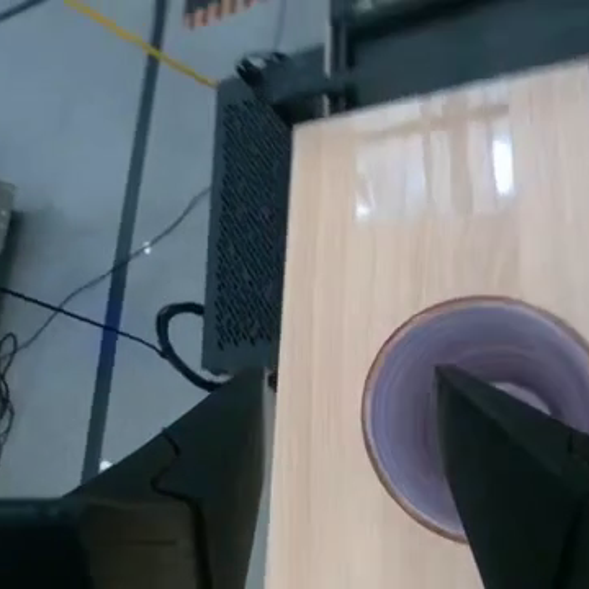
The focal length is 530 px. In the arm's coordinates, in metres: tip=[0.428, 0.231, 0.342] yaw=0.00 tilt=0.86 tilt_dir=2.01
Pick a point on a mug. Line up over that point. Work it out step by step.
Mug: pixel (411, 406)
Spot straight below the gripper: (492, 472)
Offset right in the picture ≈ -0.015 m
Offset up in the picture ≈ 0.018 m
Picture right, in the arm's axes = (cos(yaw), sin(yaw)) = (cos(0.00), sin(0.00)) = (1.000, 0.000)
Picture up, in the arm's axes = (-sin(yaw), cos(yaw)) = (0.000, 1.000)
Move = offset right * picture right + offset up * picture up = -0.015 * (1.000, 0.000) + 0.018 * (0.000, 1.000) = (-0.015, 0.018) m
Goal = tip + move = (0.428, 0.231) + (-0.015, 0.018) = (0.413, 0.249) m
Length of the move = sqrt((-0.015)^2 + 0.018^2) = 0.023 m
Already lined up (within 0.02 m)? 0.023 >= 0.02, so no
